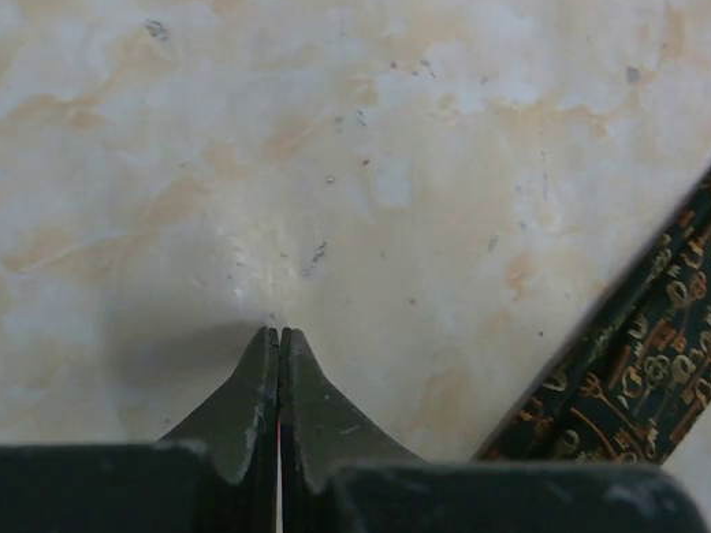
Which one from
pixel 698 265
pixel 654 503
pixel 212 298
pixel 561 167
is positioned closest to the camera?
pixel 654 503

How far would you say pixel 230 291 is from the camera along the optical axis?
147 millimetres

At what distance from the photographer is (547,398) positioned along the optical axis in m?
0.197

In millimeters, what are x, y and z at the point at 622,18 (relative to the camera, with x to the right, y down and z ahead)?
(91, -86, 216)

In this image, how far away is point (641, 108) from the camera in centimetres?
22.2

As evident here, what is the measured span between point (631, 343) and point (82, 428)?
17.6 cm

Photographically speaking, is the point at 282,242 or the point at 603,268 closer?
the point at 282,242

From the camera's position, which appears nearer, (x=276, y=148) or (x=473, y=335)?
(x=276, y=148)

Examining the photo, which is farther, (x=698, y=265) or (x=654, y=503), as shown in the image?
(x=698, y=265)

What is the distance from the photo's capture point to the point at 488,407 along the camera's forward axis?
0.192 meters

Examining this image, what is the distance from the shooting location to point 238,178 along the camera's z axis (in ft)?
0.481

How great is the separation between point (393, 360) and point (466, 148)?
6.7 centimetres

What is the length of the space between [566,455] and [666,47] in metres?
0.150

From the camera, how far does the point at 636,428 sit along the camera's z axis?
0.683 feet

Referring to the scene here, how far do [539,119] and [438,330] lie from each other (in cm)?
7.6

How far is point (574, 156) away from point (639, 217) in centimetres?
3.8

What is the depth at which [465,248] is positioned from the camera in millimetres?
184

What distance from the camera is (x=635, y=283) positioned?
0.708ft

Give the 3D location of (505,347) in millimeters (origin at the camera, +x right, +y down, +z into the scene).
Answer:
(46, 26, 194)

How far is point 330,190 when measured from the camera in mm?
160

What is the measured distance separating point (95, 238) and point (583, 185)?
15.8cm

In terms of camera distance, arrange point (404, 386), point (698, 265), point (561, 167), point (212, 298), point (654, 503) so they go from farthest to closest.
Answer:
point (698, 265)
point (561, 167)
point (404, 386)
point (212, 298)
point (654, 503)

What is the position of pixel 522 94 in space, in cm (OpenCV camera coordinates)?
(5.2, -5.4, 19.4)
